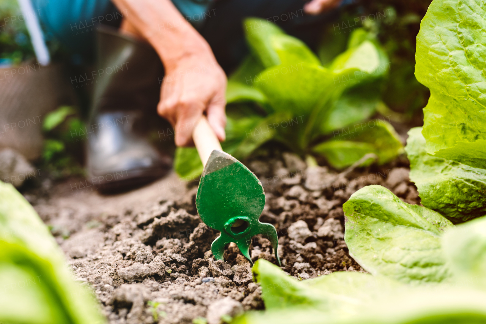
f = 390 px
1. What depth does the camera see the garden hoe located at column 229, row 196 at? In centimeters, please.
42.8 cm.
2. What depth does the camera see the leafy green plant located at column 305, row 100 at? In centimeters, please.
64.5 cm.
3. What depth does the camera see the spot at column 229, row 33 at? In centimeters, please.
84.8 cm.
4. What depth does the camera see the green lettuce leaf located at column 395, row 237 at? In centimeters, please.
40.1 cm.
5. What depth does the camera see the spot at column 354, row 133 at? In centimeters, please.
70.6 cm.
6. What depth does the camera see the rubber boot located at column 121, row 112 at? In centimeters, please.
81.8 cm.
